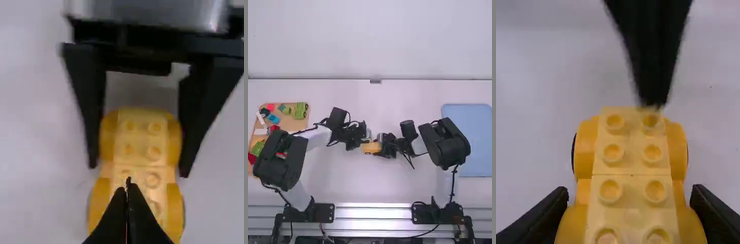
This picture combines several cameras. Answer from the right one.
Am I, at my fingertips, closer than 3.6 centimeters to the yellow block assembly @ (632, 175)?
Yes
